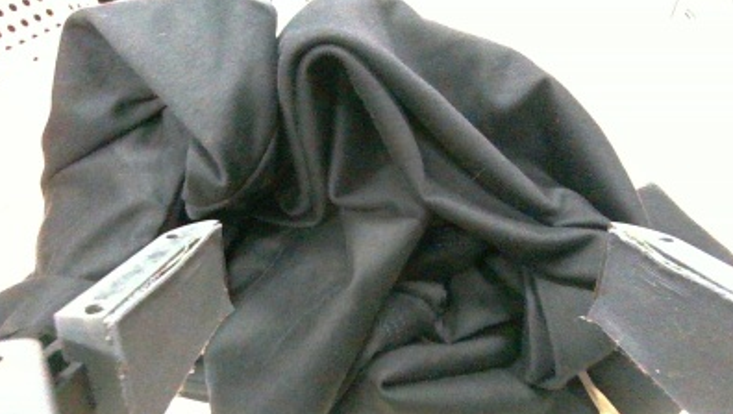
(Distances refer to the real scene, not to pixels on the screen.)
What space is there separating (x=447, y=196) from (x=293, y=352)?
0.210 feet

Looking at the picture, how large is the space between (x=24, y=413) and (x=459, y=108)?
13.4cm

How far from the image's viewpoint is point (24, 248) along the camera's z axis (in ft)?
0.829

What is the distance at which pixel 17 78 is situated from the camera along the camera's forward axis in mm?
438

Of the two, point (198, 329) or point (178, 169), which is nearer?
point (198, 329)

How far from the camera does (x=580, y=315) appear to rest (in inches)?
4.73

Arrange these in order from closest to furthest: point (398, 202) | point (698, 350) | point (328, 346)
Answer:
point (698, 350) → point (328, 346) → point (398, 202)

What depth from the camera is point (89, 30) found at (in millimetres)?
137

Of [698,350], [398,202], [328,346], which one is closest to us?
[698,350]

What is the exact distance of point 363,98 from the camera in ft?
0.377

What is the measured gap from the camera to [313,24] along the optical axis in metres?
0.113

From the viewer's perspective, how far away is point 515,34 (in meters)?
0.370

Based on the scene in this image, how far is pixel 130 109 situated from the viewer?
0.498 ft

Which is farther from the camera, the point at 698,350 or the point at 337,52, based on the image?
the point at 337,52

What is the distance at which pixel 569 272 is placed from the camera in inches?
4.92

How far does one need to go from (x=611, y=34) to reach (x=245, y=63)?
35.4cm

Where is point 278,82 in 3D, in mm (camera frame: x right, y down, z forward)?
(-25, -36, 117)

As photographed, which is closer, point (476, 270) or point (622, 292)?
point (622, 292)

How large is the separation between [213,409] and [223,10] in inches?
4.82

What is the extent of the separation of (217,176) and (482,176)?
8.1 centimetres

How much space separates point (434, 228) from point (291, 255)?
55 mm

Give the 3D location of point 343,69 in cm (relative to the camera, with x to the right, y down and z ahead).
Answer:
(-0.7, -3.9, 11.5)

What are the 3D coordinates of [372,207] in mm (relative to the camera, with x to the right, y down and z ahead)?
(2, 0, 136)
